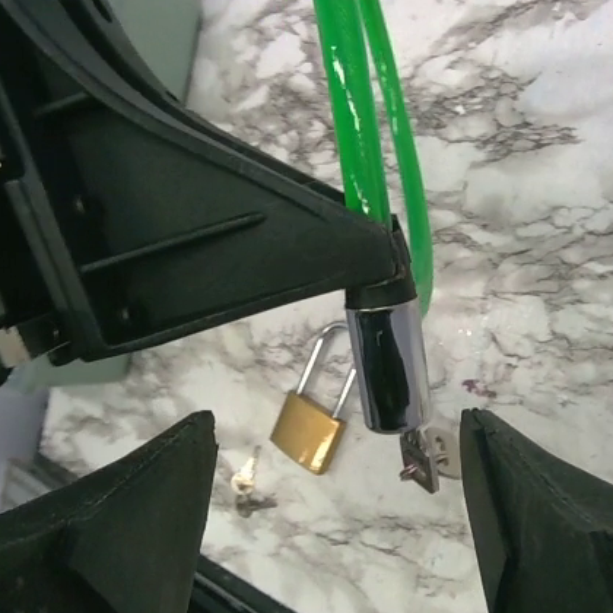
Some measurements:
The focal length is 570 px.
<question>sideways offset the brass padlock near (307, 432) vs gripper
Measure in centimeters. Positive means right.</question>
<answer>-3.6</answer>
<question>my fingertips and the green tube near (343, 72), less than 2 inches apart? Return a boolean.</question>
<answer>False</answer>
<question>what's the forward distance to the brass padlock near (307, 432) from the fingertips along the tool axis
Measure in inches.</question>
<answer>6.1</answer>
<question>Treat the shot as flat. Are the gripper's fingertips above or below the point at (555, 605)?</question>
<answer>Above</answer>
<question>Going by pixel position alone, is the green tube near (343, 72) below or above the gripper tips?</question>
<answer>Above</answer>
